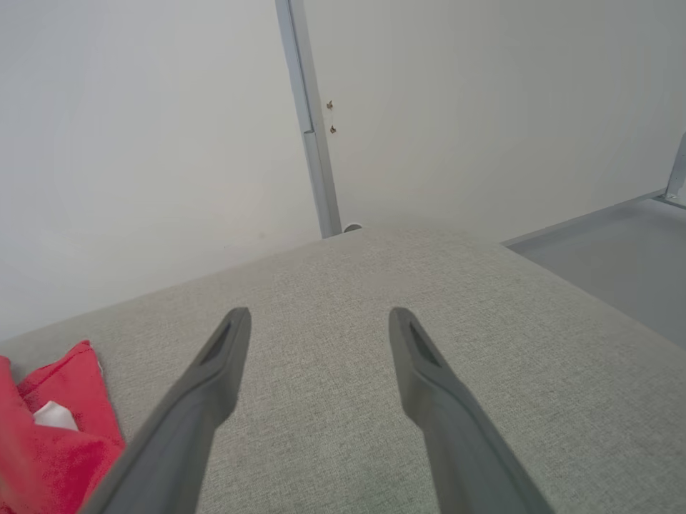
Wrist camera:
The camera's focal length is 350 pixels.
Q1. Ranking point x=511, y=295 and point x=38, y=485 by distance from the camera, which comes out farther?
A1. Point x=511, y=295.

Q2. Ranking point x=263, y=68 and point x=454, y=334 by distance from the camera, which comes out farther?
A2. Point x=263, y=68.

Q3. Ranking point x=189, y=392 and point x=589, y=442 by distance from the camera, which comes out farther?
A3. Point x=589, y=442.

Q4. Depth estimate for point x=155, y=393, please.
A4. 8.9 inches.

